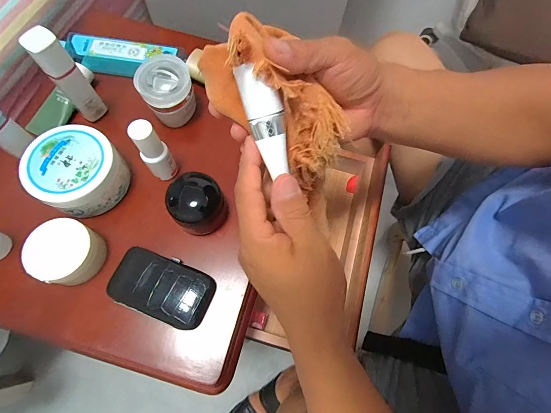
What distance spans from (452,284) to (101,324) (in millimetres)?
373

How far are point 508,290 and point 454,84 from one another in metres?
0.195

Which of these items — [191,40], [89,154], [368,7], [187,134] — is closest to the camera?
[89,154]

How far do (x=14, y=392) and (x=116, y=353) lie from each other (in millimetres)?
603

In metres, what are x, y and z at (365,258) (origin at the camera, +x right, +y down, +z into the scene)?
(0.133, 0.078, 0.462)

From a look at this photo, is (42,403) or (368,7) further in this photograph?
(368,7)

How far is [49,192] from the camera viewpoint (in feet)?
1.073

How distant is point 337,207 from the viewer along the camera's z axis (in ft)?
1.914

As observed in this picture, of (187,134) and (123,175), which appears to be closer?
(123,175)

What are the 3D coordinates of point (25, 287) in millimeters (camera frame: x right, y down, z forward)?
(-265, 86, 332)

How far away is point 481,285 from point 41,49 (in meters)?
0.502

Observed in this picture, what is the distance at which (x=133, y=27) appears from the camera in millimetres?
488

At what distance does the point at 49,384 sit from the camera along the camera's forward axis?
2.405ft

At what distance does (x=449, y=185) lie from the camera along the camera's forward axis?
1.668 ft

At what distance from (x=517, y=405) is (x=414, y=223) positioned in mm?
364

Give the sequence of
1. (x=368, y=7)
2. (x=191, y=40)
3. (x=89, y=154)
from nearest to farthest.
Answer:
(x=89, y=154), (x=191, y=40), (x=368, y=7)

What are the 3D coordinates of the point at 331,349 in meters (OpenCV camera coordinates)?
(0.041, 0.104, 0.227)

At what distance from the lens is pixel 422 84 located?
276 millimetres

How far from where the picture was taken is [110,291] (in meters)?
0.335

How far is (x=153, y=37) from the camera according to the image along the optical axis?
18.96 inches

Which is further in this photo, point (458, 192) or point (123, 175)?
point (458, 192)

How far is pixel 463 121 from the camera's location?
282 mm

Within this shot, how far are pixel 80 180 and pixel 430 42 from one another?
1218mm
